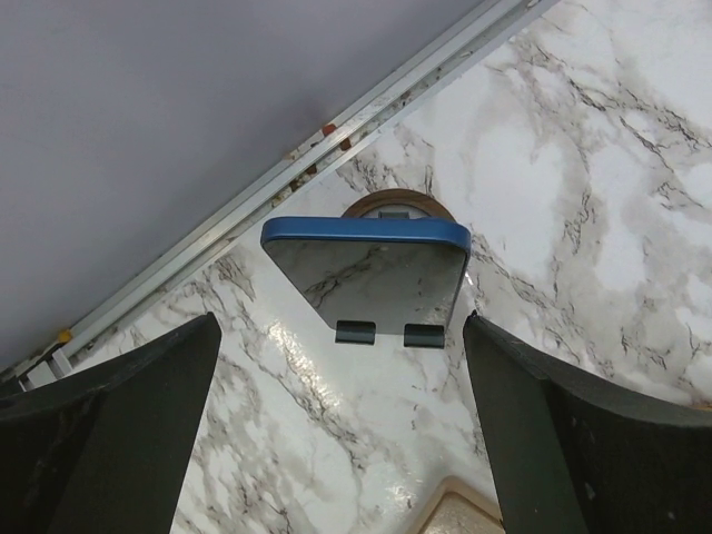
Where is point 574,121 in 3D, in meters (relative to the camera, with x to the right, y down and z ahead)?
(0.142, -0.099, 0.285)

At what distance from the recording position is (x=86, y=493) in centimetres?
7.8

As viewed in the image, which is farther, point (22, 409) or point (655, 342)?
point (655, 342)

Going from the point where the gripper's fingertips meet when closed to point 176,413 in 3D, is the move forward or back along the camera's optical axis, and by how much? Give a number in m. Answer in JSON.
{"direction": "back", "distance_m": 0.033}

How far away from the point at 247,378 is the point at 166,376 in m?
0.214

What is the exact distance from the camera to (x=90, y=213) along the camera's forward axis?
0.252m

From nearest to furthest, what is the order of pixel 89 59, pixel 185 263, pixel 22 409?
pixel 22 409 < pixel 89 59 < pixel 185 263

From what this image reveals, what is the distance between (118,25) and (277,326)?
20.2cm

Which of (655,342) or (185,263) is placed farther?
(185,263)

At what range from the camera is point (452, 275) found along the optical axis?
16.0 centimetres

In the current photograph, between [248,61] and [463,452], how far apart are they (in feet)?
0.888

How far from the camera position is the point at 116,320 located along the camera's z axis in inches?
13.81

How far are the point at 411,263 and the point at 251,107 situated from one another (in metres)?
0.167

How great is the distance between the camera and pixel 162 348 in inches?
4.34

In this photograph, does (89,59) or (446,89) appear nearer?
(89,59)

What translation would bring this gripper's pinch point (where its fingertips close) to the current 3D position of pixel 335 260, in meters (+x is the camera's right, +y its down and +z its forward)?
(-0.002, -0.023, 0.007)

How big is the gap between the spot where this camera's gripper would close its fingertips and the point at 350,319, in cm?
10.6

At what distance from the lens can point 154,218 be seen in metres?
0.299

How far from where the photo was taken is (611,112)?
28.2cm

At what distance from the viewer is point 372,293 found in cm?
19.4

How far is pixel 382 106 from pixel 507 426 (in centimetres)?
26.9

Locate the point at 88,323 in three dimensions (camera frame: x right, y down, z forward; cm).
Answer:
(-22.3, 4.2, 35.6)

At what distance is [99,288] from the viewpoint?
337mm

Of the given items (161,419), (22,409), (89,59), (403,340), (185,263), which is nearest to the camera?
(22,409)

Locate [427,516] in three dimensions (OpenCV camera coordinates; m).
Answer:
(0.043, 0.154, 0.272)

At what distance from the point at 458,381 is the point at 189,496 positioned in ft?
0.709

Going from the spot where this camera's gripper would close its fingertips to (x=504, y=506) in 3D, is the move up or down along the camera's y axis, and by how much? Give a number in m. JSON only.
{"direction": "down", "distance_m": 0.041}
